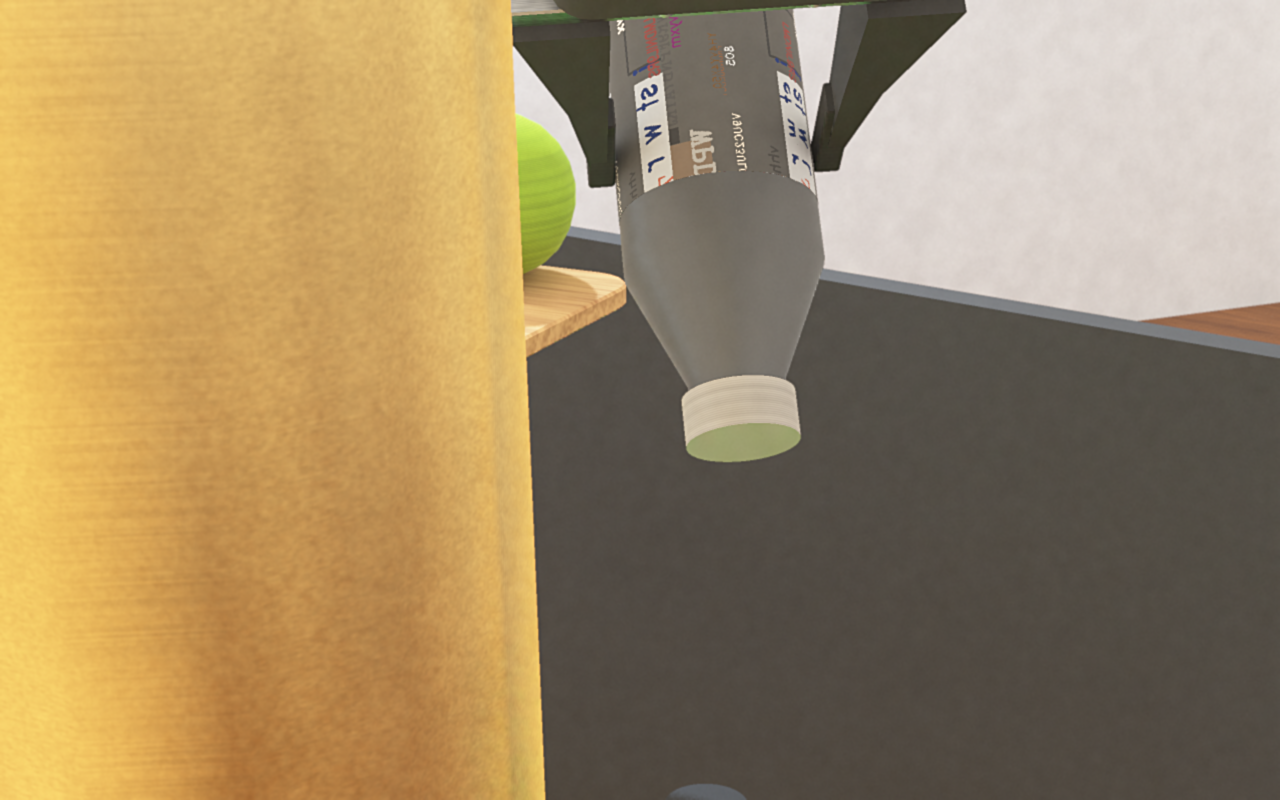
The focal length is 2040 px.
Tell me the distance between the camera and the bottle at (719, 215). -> 20.7 inches.
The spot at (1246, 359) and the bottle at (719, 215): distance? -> Estimated: 17.3 inches.
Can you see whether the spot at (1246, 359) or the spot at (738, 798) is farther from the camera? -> The spot at (1246, 359).
